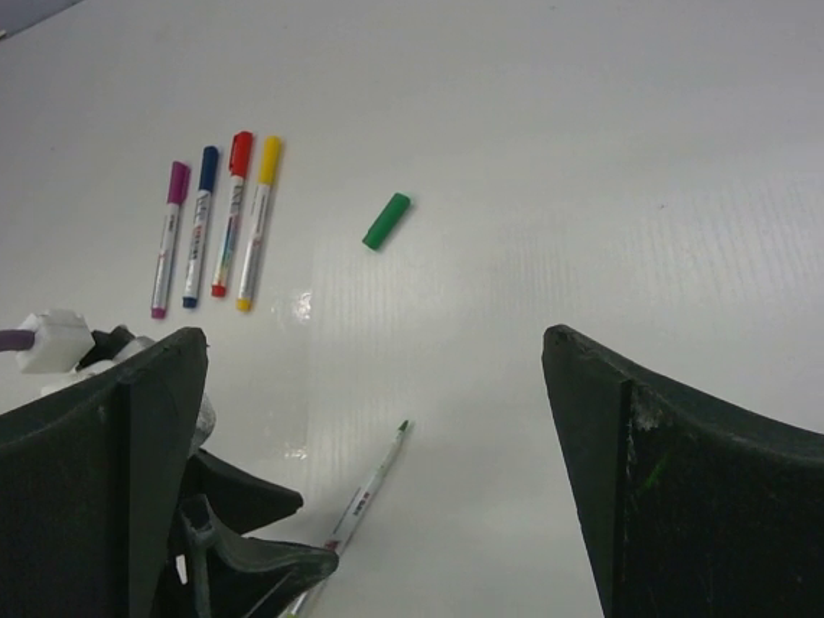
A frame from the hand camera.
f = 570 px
The lateral offset of the yellow-capped pen @ (273, 145) from the gripper fingertips is 8cm left.
Seen from the camera, the yellow-capped pen @ (273, 145) lies at a depth of 45cm.
Measured along the approach axis, the fingertips are short of the green cap @ (399, 205) by 19cm.
The green cap @ (399, 205) lies to the gripper's right.
